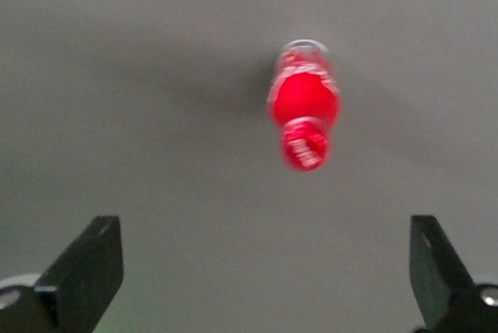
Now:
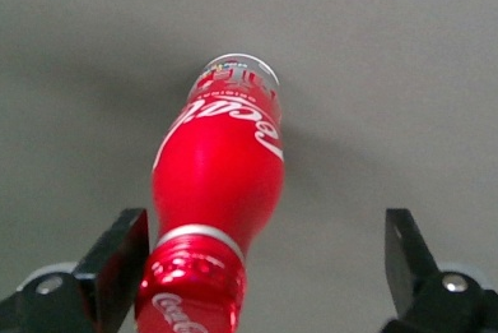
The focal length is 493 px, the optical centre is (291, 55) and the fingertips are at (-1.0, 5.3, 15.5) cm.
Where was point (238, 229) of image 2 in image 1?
[326, 120]
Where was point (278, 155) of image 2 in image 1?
[340, 96]
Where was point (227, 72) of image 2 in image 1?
[301, 50]
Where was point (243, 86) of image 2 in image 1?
[314, 57]
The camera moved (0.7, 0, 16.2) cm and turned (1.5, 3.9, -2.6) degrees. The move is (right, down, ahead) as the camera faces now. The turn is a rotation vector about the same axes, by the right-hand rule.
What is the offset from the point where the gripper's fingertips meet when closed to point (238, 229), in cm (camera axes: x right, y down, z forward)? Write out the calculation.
In image 1: (326, 120)
Lens distortion: small
Without the rotation = (326, 120) rotated by (-1.5, -3.9, 2.6) degrees = (289, 134)
Shift in y = 134 − 229 = -95 px
Pixels from centre = 134 − 55 = 79 px
Depth = (focal length × move down − pixels from centre × move ahead) / shift = (493 × 0 − 79 × 16.2) / (-95) = (0 − 1279.8) / (-95) = -1279.8 / (-95) = 13.5 cm
Right of the camera = (x − centre x) × depth / focal length = (238 − 291) × 13.5 / 493 = -1.5 cm
Down from the camera = (y − centre y) × depth / focal length = (229 − 55) × 13.5 / 493 = 4.8 cm
Offset = (right, down, depth) − fingertips = (-1.5, 4.8, 13.5) − (-1.0, 5.3, 15.5) = (-0.5, -0.5, -2.0) cm
Between the fingers? yes
